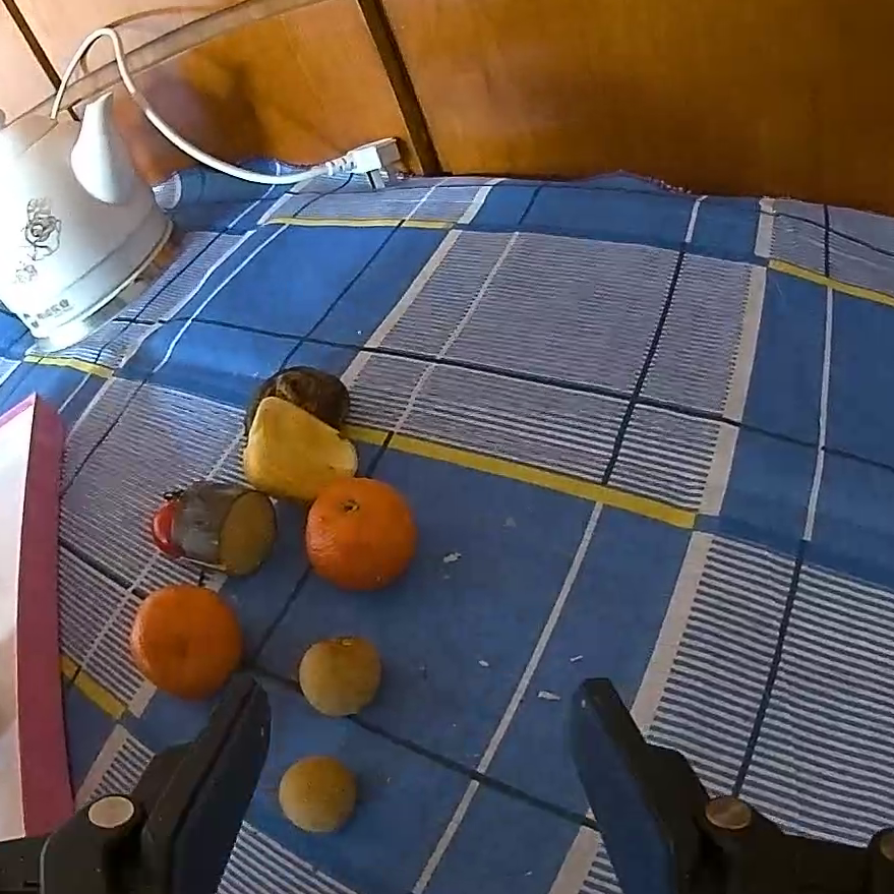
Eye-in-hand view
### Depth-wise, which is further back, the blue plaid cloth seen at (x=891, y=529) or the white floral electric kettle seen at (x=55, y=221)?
white floral electric kettle

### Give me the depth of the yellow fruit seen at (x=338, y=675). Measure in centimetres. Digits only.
19.1

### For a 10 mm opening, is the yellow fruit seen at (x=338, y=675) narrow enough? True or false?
false

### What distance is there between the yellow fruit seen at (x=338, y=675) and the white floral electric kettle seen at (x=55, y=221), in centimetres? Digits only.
37.4

